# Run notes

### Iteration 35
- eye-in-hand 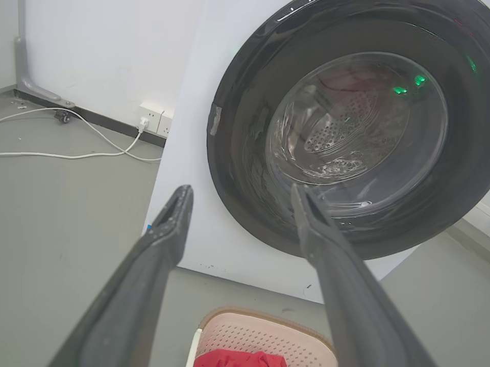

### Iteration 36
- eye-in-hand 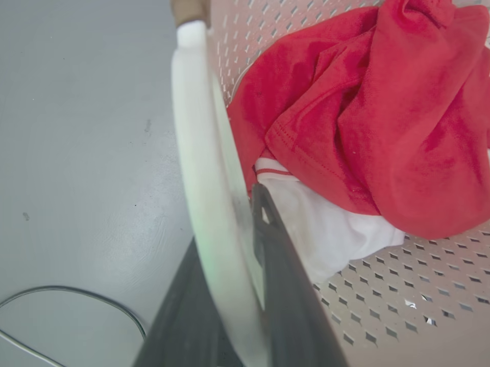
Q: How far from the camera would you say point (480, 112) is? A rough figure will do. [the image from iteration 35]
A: About 353 millimeters
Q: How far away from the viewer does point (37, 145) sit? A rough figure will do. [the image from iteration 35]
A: About 847 millimeters
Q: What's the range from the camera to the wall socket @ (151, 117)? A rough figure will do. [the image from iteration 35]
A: About 1042 millimeters
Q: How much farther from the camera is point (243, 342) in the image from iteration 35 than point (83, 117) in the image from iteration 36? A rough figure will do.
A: 148 millimeters
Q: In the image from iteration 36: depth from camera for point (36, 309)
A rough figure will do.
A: About 408 millimeters
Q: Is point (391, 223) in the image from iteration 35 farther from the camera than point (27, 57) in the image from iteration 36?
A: Yes
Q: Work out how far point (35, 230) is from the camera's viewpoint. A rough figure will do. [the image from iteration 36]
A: About 394 millimeters
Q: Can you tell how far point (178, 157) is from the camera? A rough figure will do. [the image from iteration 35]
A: About 463 millimeters
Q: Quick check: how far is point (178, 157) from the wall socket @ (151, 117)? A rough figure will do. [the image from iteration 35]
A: About 680 millimeters
